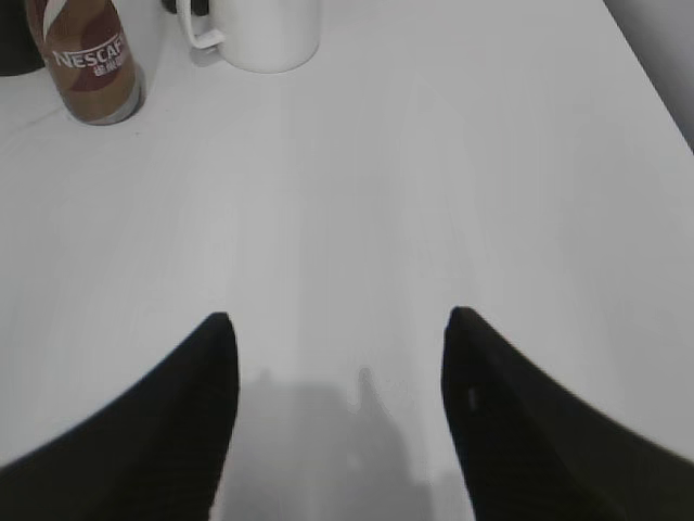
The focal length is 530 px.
Question: Could you estimate how far pixel (61, 267) is from the camera?
Answer: 12.6 in

Question: For my depth test, please say which of pixel (650, 92) and pixel (511, 485) is the farther object.
Answer: Pixel (650, 92)

Question: Can you tell how far pixel (3, 317) is from the camera?
Answer: 11.8 in

Question: how far away is pixel (650, 92) from pixel (631, 437)
Answer: 17.3 in

Question: How far does pixel (547, 208) lie from the point of view of this shot?
Answer: 14.1 in

